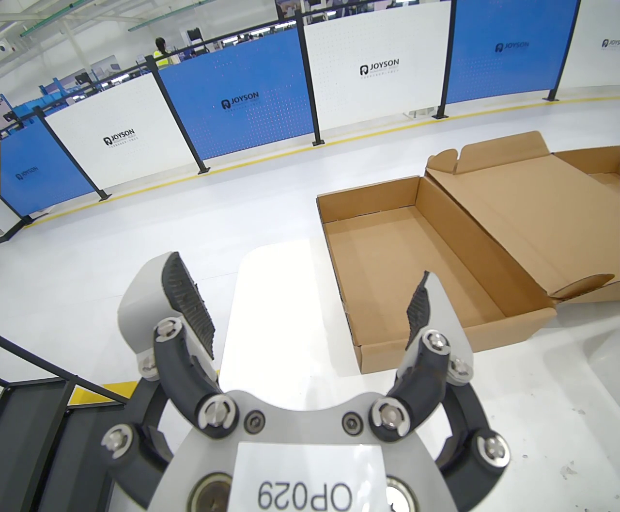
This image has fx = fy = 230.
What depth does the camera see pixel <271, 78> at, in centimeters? The depth is 239.0 centimeters.
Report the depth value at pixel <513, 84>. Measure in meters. Depth: 2.429 meters.
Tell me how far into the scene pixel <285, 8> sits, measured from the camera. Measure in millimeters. Close to 2281 millimeters.
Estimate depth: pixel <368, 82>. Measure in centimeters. Close to 238.9 centimeters.
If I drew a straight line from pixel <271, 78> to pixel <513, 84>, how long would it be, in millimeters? Around 2782 millimeters.
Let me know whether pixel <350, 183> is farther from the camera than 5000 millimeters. No
